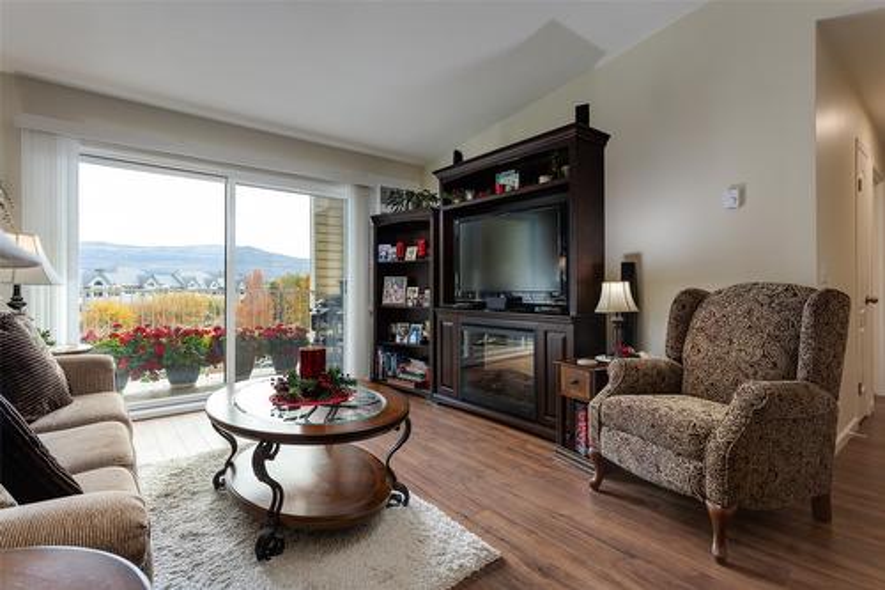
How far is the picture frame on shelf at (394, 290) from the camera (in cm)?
455.5
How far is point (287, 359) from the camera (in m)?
4.30
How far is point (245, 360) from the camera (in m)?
4.05
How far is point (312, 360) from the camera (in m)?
2.17
